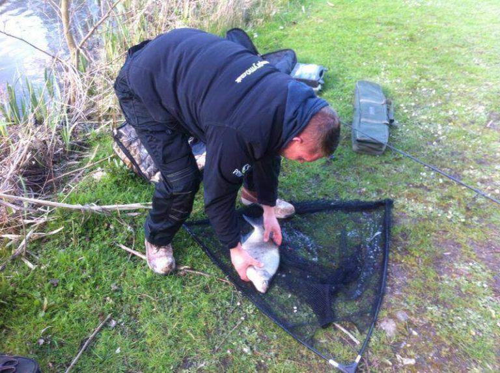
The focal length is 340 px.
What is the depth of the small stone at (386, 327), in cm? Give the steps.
Edge pixels: (387, 318), (387, 336)
Physical size: about 11.6 cm
Size in the image = 336 - 318 = 18 px
Depth = focal length * physical size / size in the image = 340 * 11.6 / 18 = 219.1 cm
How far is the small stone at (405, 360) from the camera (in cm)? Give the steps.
Edge pixels: (396, 356), (416, 361)
Physical size: about 12.2 cm
Size in the image = sqrt((416 - 396)^2 + (361 - 356)^2) = 21 px
Depth = focal length * physical size / size in the image = 340 * 12.2 / 21 = 197.5 cm
